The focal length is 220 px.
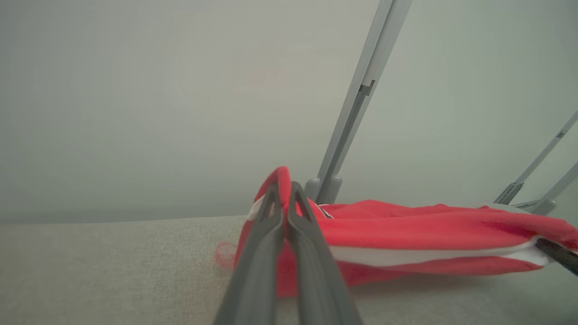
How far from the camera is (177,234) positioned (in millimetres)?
220

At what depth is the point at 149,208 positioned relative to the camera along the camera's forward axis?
0.485m

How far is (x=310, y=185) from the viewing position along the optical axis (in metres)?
0.599

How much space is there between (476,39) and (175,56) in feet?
2.138

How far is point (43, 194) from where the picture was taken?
393 mm

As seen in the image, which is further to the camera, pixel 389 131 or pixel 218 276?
pixel 389 131

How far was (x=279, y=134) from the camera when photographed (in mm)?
485

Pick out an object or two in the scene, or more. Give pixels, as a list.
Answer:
- garment (406, 225)

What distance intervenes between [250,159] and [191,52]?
0.763ft

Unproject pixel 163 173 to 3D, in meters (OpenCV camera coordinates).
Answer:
(-0.257, 0.003, 0.451)

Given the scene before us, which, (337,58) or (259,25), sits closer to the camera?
(259,25)

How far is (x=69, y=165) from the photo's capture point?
38.3cm

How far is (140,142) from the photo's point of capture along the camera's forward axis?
1.320 feet

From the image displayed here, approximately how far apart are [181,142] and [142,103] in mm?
94

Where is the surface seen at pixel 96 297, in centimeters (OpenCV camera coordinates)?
(-14.0, 9.1, 15.3)

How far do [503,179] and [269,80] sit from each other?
1101 millimetres

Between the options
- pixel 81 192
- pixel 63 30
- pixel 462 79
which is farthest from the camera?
pixel 462 79

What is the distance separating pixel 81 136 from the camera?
364 millimetres
